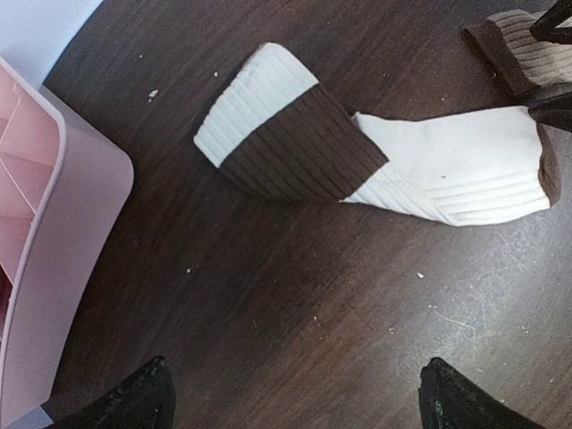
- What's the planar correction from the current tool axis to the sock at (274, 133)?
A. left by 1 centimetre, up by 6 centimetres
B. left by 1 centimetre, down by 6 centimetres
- A
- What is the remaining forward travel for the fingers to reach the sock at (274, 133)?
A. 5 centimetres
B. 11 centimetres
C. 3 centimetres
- B
